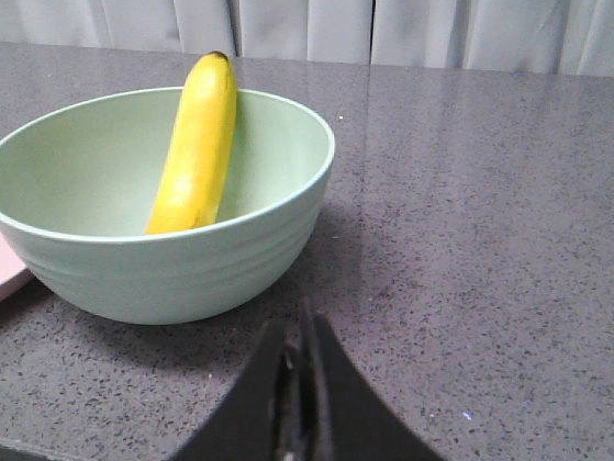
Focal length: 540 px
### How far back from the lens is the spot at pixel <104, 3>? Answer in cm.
79.6 cm

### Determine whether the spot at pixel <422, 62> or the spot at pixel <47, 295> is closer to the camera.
the spot at pixel <47, 295>

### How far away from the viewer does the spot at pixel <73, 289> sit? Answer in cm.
26.7 cm

